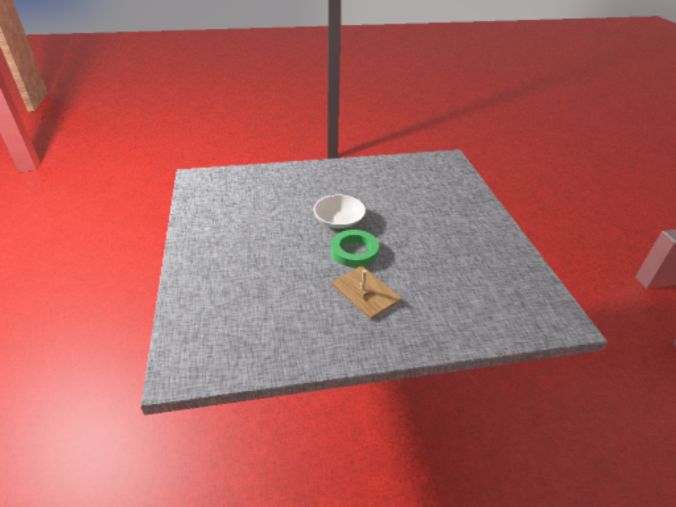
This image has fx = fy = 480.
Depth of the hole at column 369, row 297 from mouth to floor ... 0.8 cm
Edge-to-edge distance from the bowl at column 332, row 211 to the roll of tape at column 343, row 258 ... 1.4 cm
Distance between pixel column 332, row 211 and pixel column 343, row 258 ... 21.6 cm
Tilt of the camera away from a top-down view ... 50 deg
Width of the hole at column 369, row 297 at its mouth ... 3.1 cm
